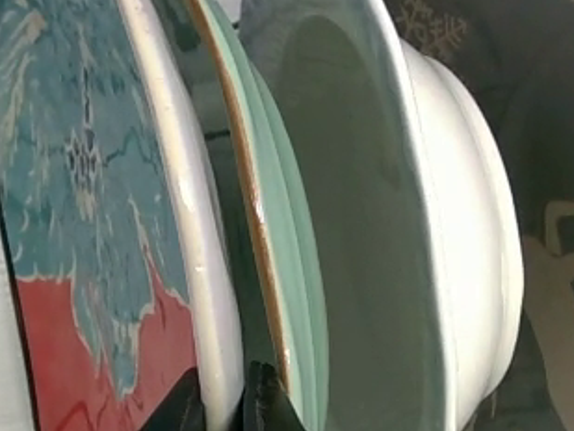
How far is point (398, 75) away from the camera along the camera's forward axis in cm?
14.8

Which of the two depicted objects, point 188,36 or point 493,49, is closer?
point 188,36

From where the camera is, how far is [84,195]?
20.9 cm

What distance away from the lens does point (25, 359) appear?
0.972 feet

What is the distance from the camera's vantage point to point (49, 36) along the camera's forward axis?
202 mm

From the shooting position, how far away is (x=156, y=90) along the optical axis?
12.4 cm

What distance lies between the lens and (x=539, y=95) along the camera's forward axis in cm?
22.9

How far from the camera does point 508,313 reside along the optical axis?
18.4 cm

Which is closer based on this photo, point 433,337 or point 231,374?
point 231,374

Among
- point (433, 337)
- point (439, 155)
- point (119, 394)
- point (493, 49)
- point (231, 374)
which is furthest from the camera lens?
point (493, 49)

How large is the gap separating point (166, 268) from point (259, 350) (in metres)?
0.040

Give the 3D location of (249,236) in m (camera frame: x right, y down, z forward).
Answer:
(-0.007, 0.004, 0.134)

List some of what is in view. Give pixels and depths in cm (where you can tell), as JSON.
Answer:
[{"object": "white plate", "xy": [374, 208]}, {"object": "pale green-rimmed plate", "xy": [259, 190], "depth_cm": 13.1}]

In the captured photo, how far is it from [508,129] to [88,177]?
0.138 meters

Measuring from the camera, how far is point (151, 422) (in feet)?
0.351

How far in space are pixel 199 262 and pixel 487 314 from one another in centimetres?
8.8

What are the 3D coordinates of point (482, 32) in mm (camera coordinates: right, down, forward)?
(64, -59, 249)

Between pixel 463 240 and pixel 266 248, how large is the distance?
0.203ft
